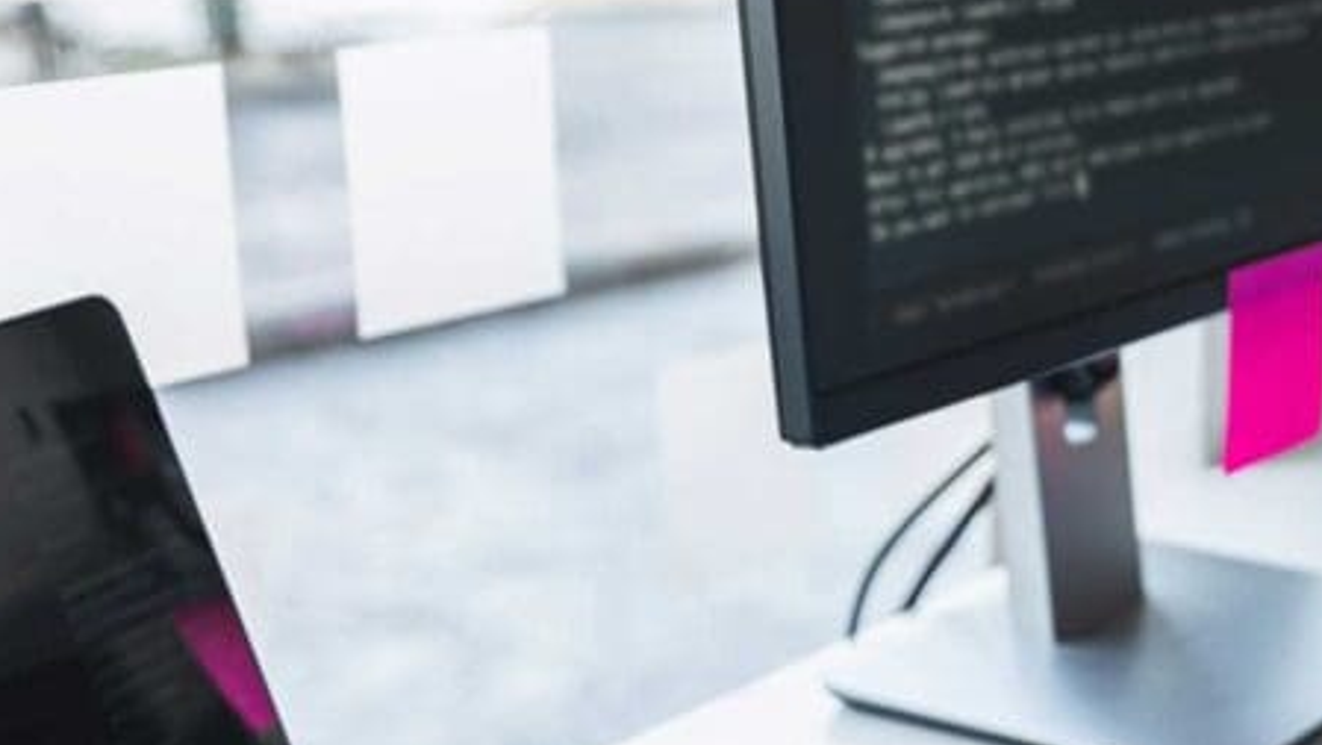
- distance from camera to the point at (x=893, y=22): 4 feet
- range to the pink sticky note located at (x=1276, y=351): 5 feet
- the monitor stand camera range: 5 feet
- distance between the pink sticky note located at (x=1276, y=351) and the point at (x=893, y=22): 1 foot
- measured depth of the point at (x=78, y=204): 4 feet
